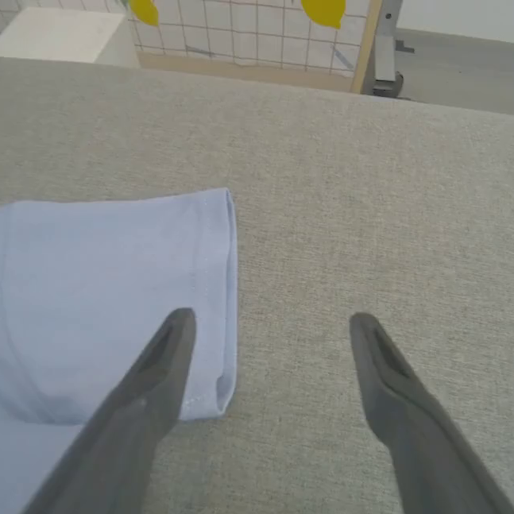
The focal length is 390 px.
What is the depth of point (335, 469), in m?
0.169
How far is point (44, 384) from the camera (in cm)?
18.3
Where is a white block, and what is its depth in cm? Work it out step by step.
Pixel: (59, 36)
Endpoints: (4, 29), (133, 40)
Apparent size = √((133 - 4)² + (40 - 29)²) = 129 px
Real size ≈ 24.9 cm
Depth = focal length × real size / apparent size = 390 × 24.9 / 129 = 75.3 cm
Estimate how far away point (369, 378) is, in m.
0.089
